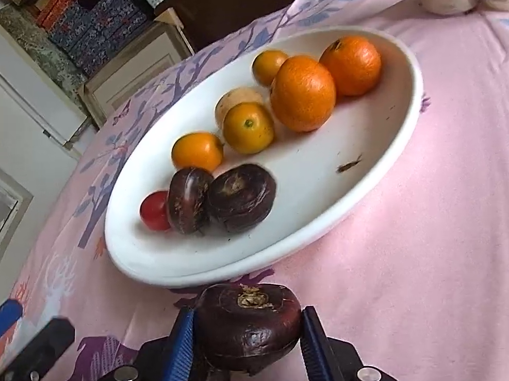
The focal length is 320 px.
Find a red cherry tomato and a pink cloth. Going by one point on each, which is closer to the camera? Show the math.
Red cherry tomato: pixel (153, 208), depth ≈ 21.1 cm
Pink cloth: pixel (497, 266), depth ≈ 10.1 cm
Comparison: 10.1 < 21.1
Answer: pink cloth
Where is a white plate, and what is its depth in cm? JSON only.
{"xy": [371, 126], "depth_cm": 17.4}
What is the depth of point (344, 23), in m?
0.29
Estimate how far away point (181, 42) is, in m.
1.00
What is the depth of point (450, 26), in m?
0.20
